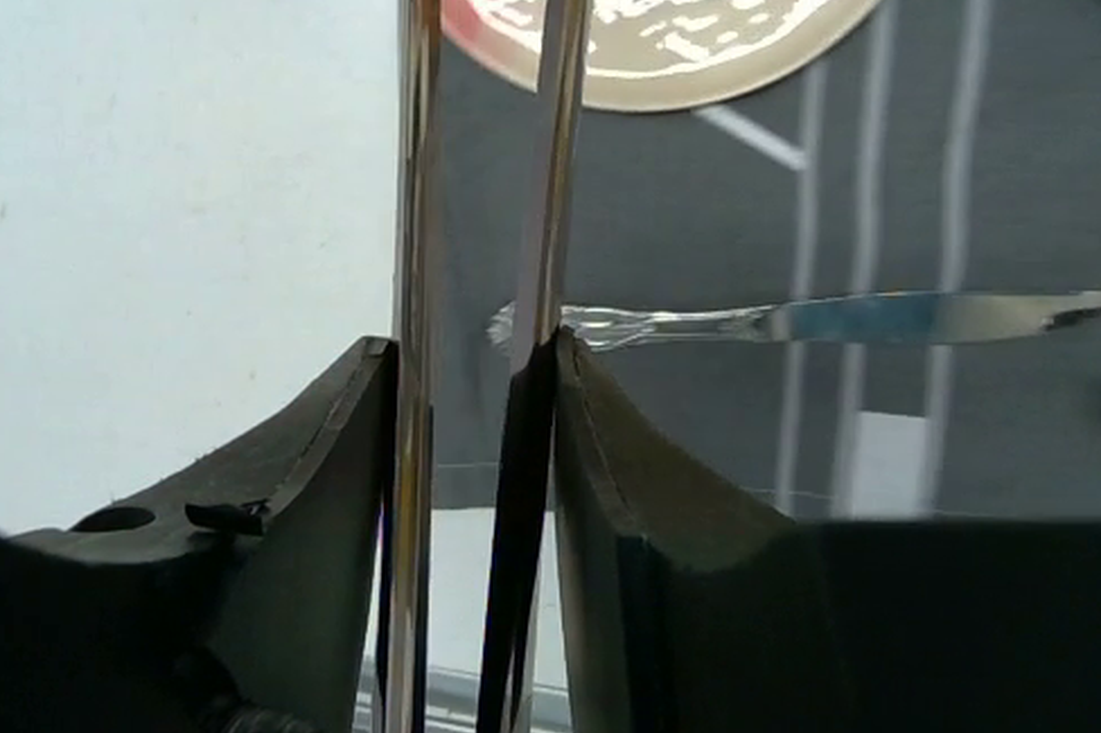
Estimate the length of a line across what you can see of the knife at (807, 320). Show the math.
Actual size ~ 19.3 cm
Opposite edges: (569, 325), (1099, 314)
Apparent size = sqrt((1099 - 569)**2 + (325 - 314)**2) = 530 px
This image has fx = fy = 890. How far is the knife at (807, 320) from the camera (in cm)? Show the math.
Depth = focal length * actual size / apparent size = 890 * 19.3 / 530 = 32.4 cm
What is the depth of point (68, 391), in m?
0.427
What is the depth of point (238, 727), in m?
0.068
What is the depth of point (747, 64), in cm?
31.9
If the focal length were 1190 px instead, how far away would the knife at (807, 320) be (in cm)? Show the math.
Depth = focal length * actual size / apparent size = 1190 * 19.3 / 530 = 43.3 cm
